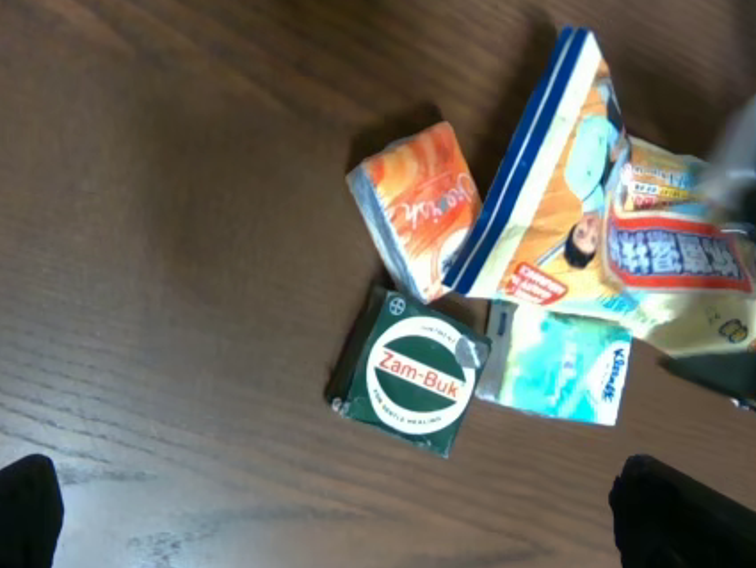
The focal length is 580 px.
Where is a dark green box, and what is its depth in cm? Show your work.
Position in the image: (411, 362)
Opposite edges: (347, 344), (471, 395)
Apparent span = √((471 - 347)² + (395 - 344)²) = 134 px
Actual span ≈ 6.5 cm
Depth = focal length · actual span / apparent span = 580 · 6.5 / 134 = 28.1 cm
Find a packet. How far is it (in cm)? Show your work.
Position in the image: (411, 186)
Opposite edges: (393, 143), (447, 261)
Apparent span = √((447 - 393)² + (261 - 143)²) = 130 px
Actual span ≈ 6.0 cm
Depth = focal length · actual span / apparent span = 580 · 6.0 / 130 = 26.8 cm
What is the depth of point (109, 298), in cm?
25.9
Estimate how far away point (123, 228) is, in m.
0.261
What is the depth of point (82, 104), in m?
0.255
